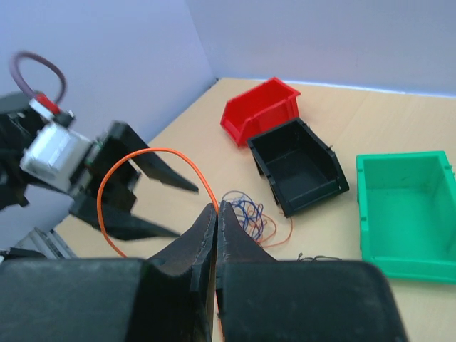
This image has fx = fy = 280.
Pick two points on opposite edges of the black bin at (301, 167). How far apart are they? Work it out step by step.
True size ~ 11.8 cm
Opposite edges: (267, 178), (330, 150)
Size in pixels = sqrt((330 - 267)**2 + (178 - 150)**2) = 69 px
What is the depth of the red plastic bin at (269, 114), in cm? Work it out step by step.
True size ~ 19.3 cm
Opposite edges: (225, 129), (296, 90)
Size in pixels = sqrt((296 - 225)**2 + (129 - 90)**2) = 81 px
Depth = focal length * true size / size in pixels = 280 * 19.3 / 81 = 66.7 cm
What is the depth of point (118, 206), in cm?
30.2
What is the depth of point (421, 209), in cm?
43.5
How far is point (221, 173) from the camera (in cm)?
64.7
